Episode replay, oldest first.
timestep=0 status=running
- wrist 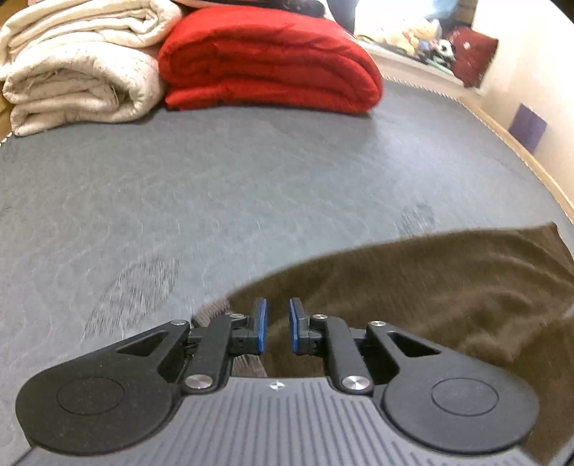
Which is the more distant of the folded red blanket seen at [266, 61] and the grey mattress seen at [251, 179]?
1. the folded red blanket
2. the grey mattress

1.

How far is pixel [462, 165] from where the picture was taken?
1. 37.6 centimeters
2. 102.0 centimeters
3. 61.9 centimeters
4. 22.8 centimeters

3.

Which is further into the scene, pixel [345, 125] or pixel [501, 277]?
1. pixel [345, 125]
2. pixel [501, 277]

1.

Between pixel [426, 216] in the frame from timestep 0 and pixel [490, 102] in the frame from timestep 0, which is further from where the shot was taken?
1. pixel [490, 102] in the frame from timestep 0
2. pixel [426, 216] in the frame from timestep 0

1.

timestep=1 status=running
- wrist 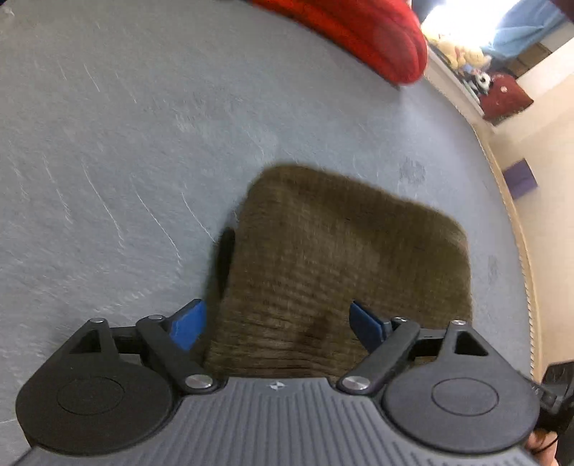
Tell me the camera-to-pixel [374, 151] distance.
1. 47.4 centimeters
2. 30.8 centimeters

1.

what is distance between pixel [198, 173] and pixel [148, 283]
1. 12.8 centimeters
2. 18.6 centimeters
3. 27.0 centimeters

1.

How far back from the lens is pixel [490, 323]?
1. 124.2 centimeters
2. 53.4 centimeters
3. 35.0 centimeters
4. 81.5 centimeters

2.

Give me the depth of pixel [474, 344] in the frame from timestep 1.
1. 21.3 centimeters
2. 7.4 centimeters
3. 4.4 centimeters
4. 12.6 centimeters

2.

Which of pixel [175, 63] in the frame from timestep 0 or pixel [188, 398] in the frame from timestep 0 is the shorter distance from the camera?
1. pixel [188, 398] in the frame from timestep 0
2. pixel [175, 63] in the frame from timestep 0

1.

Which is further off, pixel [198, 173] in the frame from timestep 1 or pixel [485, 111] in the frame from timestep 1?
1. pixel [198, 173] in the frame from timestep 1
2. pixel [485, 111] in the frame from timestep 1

2.

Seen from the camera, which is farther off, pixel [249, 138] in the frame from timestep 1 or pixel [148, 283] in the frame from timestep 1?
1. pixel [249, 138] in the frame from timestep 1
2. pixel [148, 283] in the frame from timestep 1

1.

